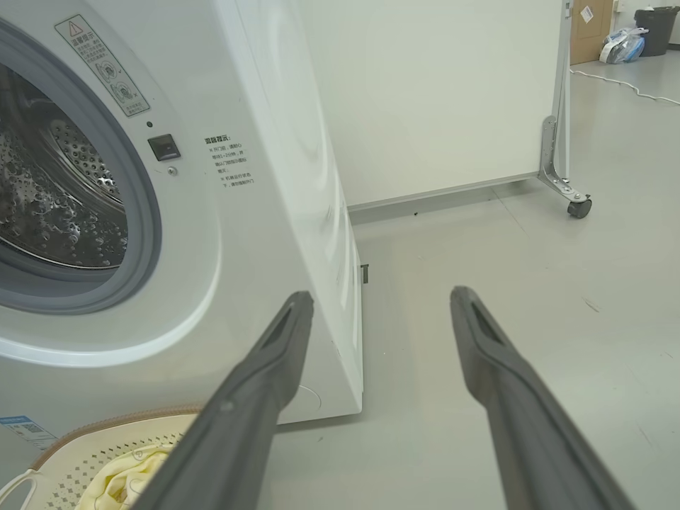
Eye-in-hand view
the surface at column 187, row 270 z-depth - 15.9 inches
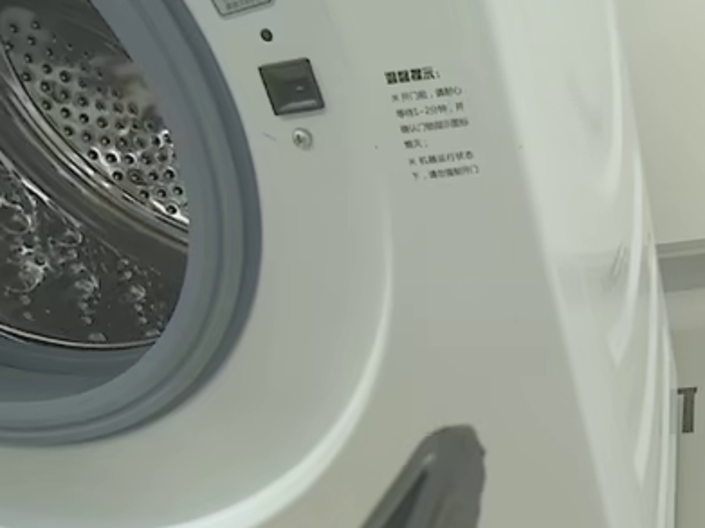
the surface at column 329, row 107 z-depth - 15.3 inches
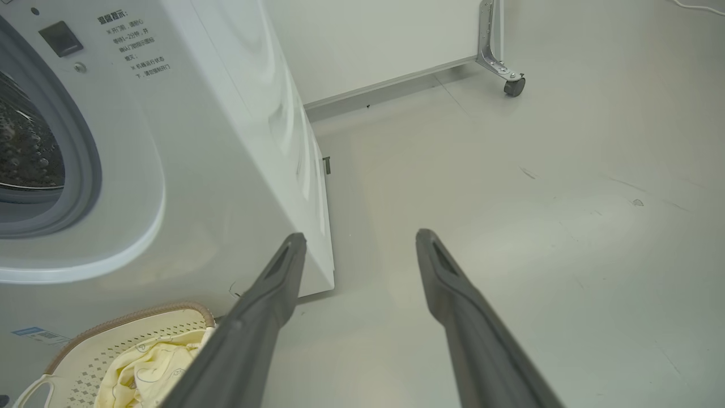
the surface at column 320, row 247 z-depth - 17.3 inches
